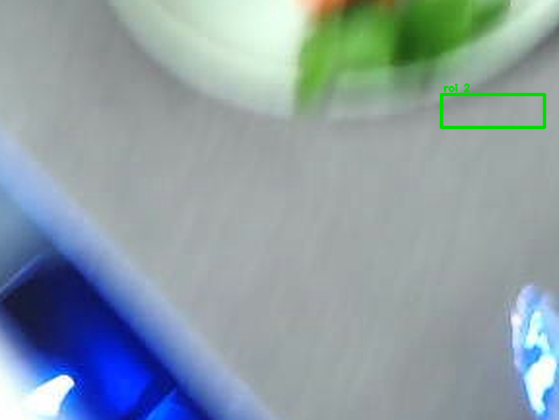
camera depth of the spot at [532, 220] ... 0.311 metres
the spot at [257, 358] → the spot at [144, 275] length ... 0.052 metres
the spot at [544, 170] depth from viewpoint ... 0.315 metres
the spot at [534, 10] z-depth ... 0.309 metres
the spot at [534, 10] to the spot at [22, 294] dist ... 0.214 metres
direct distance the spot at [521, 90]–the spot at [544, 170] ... 0.031 metres
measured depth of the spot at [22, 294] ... 0.329 metres
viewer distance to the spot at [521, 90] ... 0.322 metres
